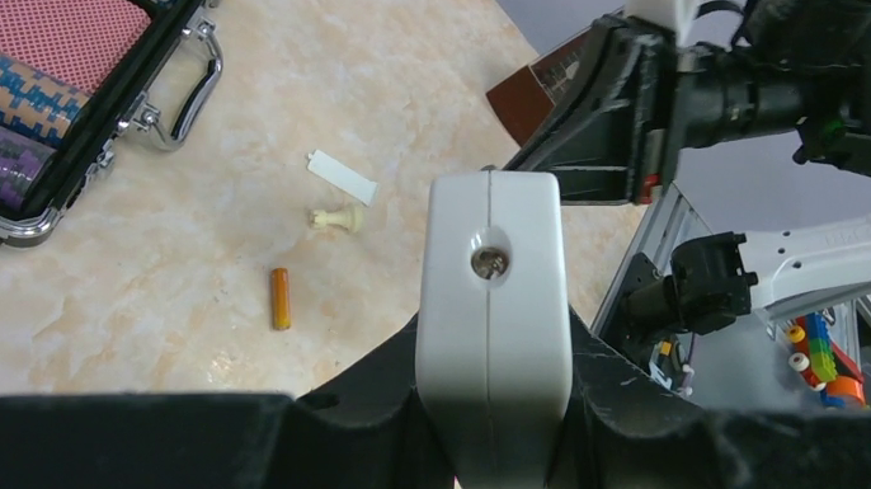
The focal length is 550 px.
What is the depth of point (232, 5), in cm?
46.9
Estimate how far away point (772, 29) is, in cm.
30.0
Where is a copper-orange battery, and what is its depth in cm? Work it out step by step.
Pixel: (278, 277)
Edge pixels: (278, 268), (282, 329)
Apparent size = √((282 − 278)² + (329 − 268)²) = 61 px
True size ≈ 4.3 cm
Distance from the camera = focal length × true size ÷ apparent size = 550 × 4.3 ÷ 61 = 38.8 cm
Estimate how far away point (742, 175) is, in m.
0.825
